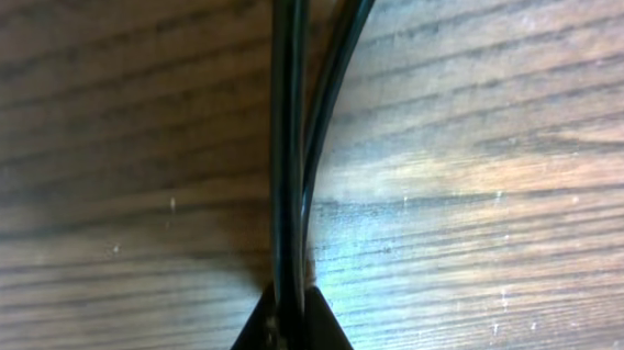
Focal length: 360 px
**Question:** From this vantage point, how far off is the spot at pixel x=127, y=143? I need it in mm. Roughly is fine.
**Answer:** 74 mm.

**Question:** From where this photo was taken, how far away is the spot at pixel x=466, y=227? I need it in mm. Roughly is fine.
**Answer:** 95 mm.

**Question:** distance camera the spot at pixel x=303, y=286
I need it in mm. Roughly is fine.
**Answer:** 98 mm.

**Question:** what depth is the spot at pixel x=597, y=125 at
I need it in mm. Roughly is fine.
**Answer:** 86 mm.

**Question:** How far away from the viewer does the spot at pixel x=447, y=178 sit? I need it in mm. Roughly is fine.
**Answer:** 87 mm.

